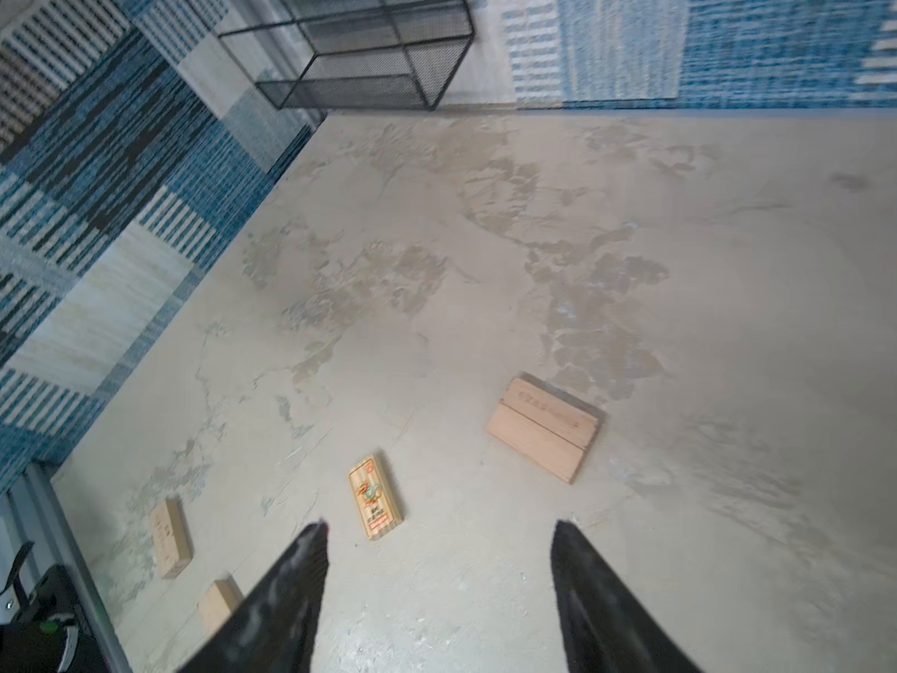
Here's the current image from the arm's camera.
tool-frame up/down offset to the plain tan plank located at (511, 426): Down: 4.5 in
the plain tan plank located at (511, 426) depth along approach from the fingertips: 7.1 in
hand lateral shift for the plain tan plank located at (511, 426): Right: 2.4 in
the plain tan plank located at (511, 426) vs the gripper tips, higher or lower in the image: Higher
